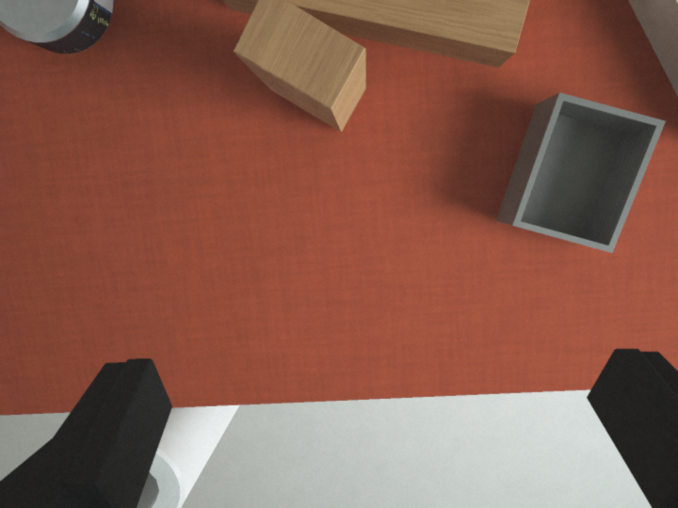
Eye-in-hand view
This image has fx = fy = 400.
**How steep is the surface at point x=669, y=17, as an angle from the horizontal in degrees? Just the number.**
90

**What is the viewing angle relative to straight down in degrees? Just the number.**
10

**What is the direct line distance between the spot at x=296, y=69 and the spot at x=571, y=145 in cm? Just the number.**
22

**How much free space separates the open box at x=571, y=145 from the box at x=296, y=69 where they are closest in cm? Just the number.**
13

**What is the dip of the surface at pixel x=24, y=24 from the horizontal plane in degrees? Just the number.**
0

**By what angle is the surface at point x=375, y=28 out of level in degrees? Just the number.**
90

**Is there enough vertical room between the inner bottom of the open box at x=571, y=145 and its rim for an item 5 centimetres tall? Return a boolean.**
false

